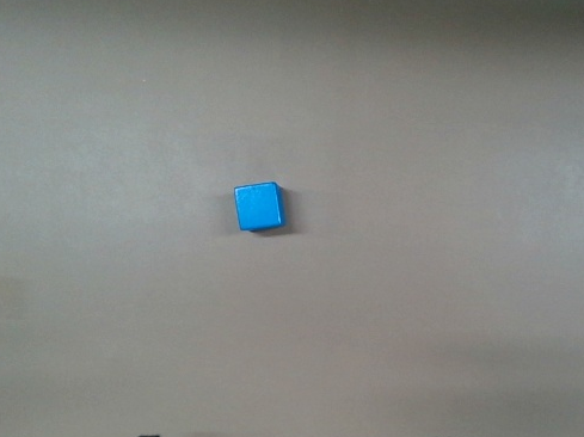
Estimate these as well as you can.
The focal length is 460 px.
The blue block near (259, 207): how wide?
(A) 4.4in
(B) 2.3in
(B)
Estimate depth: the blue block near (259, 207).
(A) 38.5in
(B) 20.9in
(B)
